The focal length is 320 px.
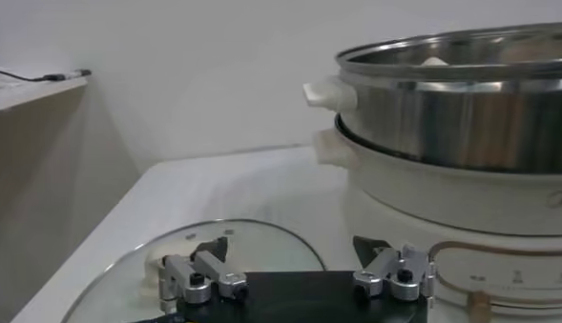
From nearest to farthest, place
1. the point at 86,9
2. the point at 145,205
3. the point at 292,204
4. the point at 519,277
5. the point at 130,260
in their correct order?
the point at 519,277 → the point at 130,260 → the point at 292,204 → the point at 145,205 → the point at 86,9

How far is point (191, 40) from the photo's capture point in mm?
626

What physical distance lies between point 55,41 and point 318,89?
0.601 metres

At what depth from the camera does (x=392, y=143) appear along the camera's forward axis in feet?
0.866

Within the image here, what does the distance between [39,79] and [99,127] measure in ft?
0.485

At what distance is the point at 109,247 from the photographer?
1.450ft

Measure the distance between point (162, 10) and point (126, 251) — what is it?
1.482ft

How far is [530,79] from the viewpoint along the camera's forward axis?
0.195m

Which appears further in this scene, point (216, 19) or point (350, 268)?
point (216, 19)

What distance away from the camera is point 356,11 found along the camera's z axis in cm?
60.9

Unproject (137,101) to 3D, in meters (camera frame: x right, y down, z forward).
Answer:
(-0.309, -0.129, 0.672)

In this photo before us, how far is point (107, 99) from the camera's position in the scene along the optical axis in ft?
2.195

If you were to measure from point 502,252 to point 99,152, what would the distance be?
0.763 metres

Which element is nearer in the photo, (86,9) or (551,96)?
(551,96)

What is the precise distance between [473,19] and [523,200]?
0.526 metres

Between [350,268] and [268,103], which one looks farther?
[268,103]

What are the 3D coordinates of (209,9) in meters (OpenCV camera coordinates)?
(-0.137, -0.291, 0.604)

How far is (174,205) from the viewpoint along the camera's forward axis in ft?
1.746

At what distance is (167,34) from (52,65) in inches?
10.05

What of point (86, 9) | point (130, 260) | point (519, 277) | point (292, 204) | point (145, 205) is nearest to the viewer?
point (519, 277)

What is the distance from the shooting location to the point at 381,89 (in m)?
0.258

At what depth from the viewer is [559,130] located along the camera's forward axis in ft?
0.660

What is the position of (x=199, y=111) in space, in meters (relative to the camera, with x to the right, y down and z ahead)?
(-0.176, -0.109, 0.683)
